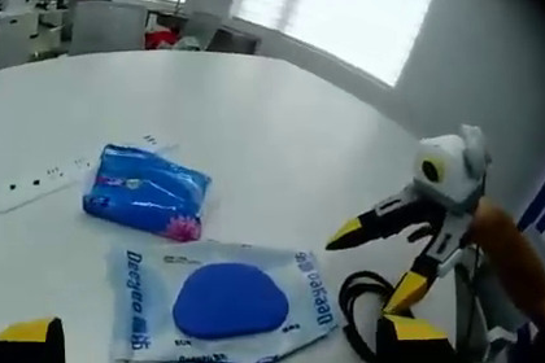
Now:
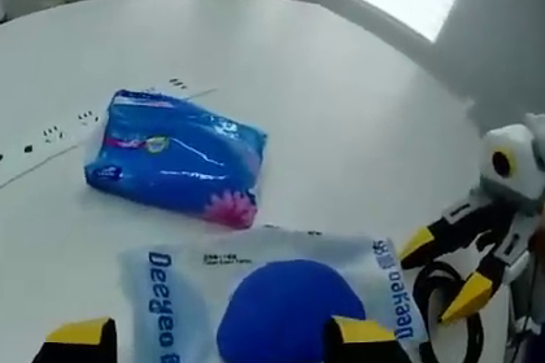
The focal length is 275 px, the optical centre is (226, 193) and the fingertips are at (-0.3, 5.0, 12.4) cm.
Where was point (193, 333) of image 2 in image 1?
[156, 306]
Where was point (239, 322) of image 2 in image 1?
[189, 301]
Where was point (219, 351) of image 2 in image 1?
[175, 320]
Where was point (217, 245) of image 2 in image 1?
[174, 250]
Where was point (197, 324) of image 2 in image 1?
[159, 301]
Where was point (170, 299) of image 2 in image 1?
[140, 282]
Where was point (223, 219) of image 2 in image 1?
[177, 235]
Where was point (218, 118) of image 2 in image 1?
[176, 165]
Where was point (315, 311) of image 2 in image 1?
[249, 298]
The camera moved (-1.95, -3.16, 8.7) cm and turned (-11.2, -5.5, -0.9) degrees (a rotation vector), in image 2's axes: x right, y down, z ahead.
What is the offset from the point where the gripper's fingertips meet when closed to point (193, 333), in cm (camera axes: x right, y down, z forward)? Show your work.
In image 1: (156, 306)
Lens distortion: significant, but it mostly cancels in the depth
Without the rotation = (156, 306) rotated by (11.2, 5.5, 0.9) degrees = (185, 245)
Shift in y = 245 - 333 = -88 px
Pixels from centre = 245 - 193 = 52 px
Depth = (focal length * move down - pixels from centre * move ahead) / shift = (275 * (-3.16) - 52 * 8.7) / (-88) = (-869 - 452.4) / (-88) = -1321.4 / (-88) = 15.0 cm
Right of the camera: about -2.0 cm
Down from the camera: about 8.5 cm
Offset = (right, down, depth) - fingertips = (-2.0, 8.5, 15.0) - (-0.3, 5.0, 12.4) = (-1.7, 3.5, 2.6) cm
Between the fingers? no
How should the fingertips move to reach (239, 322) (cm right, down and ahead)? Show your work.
In image 1: (189, 301)
Lens distortion: small
Without the rotation = (189, 301) rotated by (11.2, 5.5, 0.9) degrees = (216, 242)
Shift in y = 242 - 322 = -80 px
Pixels from centre = 242 - 193 = 49 px
Depth = (focal length * move down - pixels from centre * move ahead) / shift = (275 * (-3.16) - 49 * 8.7) / (-80) = (-869 - 426.3) / (-80) = -1295.3 / (-80) = 16.2 cm
Right of the camera: about 0.8 cm
Down from the camera: about 8.2 cm
Offset = (right, down, depth) - fingertips = (0.8, 8.2, 16.2) - (-0.3, 5.0, 12.4) = (1.1, 3.2, 3.8) cm
Between the fingers? no
